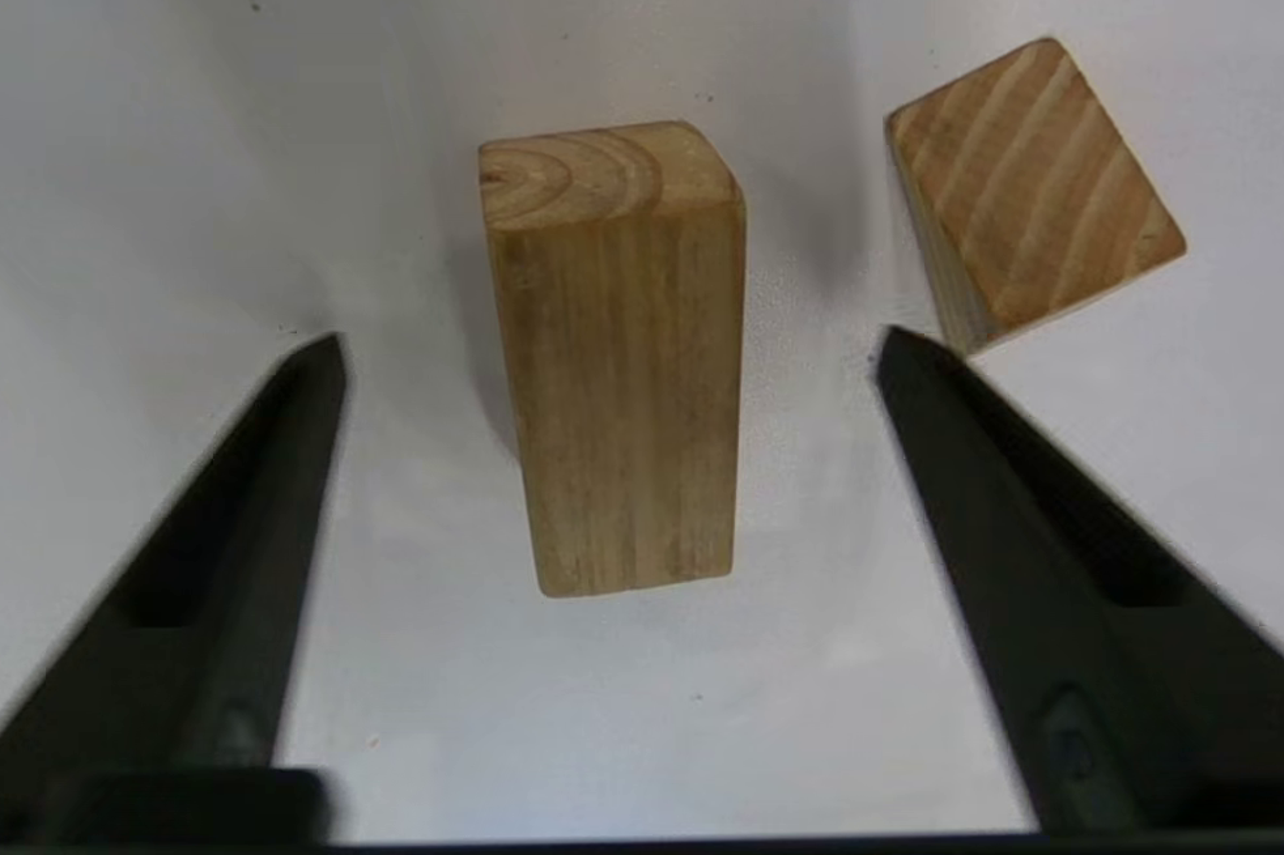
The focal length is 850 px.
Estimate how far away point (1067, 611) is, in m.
0.081
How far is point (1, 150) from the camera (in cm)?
11.0
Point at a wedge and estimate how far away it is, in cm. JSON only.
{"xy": [1032, 191], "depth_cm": 11.2}
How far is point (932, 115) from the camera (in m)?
0.115
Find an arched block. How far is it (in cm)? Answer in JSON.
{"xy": [613, 412], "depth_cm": 10.3}
